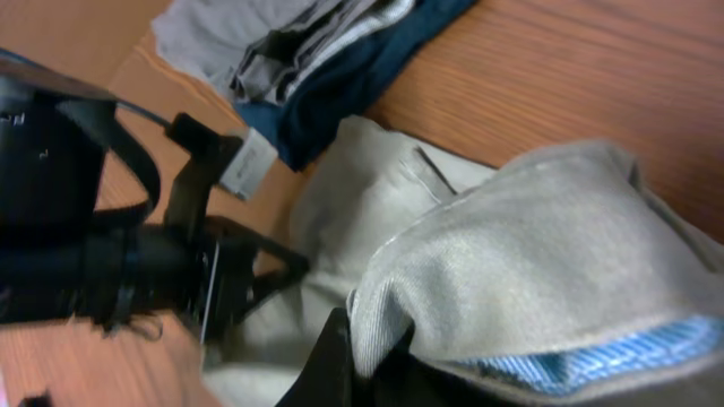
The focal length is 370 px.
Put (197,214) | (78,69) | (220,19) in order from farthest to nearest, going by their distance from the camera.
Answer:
(78,69) → (220,19) → (197,214)

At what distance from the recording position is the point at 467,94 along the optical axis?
0.987ft

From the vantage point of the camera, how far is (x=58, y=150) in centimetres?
15.8

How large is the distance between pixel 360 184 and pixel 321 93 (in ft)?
0.285

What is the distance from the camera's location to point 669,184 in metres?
0.218

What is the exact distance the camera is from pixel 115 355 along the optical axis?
38.9 cm

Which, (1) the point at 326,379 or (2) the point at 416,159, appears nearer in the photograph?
(1) the point at 326,379

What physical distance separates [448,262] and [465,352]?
18 millimetres

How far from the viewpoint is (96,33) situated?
56.6 cm

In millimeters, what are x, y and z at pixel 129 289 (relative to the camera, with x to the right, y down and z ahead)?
(-124, 48, 198)

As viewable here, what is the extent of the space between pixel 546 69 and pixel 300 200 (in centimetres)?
23.0

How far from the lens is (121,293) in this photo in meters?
0.195

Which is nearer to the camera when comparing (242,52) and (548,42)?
(548,42)

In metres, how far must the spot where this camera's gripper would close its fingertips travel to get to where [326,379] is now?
0.034

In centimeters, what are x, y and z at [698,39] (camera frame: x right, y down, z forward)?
(22.1, -10.6, 23.7)

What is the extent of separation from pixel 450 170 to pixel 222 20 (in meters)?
0.265

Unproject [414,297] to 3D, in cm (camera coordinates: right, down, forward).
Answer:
(1.2, 2.0, 7.6)

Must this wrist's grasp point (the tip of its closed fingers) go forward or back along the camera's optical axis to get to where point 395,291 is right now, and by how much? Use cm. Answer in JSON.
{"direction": "back", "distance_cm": 1.7}

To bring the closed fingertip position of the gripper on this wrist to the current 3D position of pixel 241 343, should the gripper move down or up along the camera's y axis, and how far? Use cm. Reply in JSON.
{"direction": "down", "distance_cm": 8.6}

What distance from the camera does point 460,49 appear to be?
318 millimetres

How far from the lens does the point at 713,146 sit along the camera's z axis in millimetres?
214

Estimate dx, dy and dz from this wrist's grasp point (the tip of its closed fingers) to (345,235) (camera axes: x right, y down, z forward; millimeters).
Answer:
(-11, -7, 210)

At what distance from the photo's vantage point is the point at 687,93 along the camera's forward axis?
230 mm

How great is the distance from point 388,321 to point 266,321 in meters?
0.265

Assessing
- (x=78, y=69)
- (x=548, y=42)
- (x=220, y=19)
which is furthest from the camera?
(x=78, y=69)

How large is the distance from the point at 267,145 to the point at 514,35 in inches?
8.68

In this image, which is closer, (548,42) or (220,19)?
(548,42)
